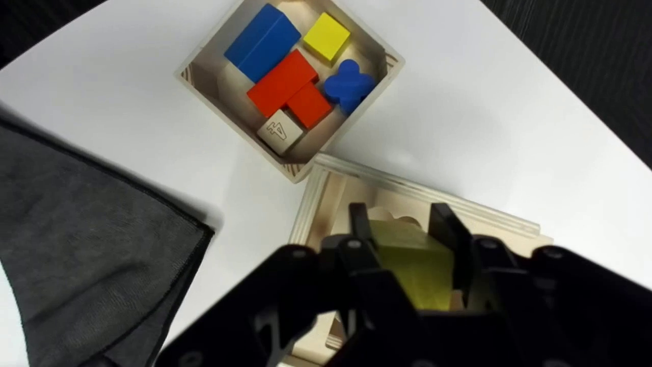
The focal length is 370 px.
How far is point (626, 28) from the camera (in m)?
1.098
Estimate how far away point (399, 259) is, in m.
0.138
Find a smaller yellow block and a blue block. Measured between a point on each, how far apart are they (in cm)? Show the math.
Smaller yellow block: at (327, 36), depth ≈ 32.5 cm
Blue block: at (259, 49), depth ≈ 32.0 cm
Gap across the image ≈ 6.0 cm
Depth gap = 32.5 − 32.0 = 0.5 cm
Straight-line distance = √(gap across the image² + depth gap²) = √(6.0² + 0.5²) = 6.0 cm
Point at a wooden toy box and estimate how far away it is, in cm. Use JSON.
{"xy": [209, 75], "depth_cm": 34.2}
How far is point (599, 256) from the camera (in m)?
0.369
